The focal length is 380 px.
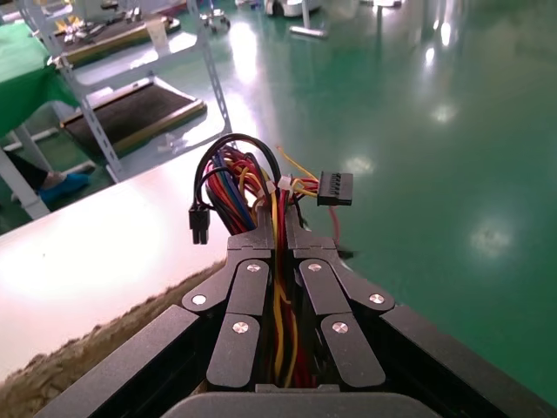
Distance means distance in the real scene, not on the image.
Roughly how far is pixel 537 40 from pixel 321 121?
1.54 meters

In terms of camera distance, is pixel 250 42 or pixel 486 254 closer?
pixel 486 254

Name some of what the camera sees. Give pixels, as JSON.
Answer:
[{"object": "black connector", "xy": [335, 188]}]

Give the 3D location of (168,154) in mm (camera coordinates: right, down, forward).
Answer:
(-436, -215, 1473)

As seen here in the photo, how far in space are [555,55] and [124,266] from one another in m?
2.73

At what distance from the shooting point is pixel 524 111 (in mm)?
1954

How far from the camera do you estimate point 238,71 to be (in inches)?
123.02

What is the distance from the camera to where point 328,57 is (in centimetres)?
299.3

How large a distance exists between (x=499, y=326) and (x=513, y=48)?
2.11 m

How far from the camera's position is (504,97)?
2.08 metres

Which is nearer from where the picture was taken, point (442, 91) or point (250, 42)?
point (442, 91)

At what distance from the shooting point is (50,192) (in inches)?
79.57

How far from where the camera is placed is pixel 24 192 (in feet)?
4.02

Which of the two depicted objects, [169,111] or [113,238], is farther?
[169,111]

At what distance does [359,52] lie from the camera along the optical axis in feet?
9.61

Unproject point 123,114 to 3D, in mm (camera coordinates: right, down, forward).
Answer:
(-732, -445, 1739)

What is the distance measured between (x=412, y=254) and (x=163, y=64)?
1112 mm

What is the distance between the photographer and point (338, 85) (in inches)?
100.82
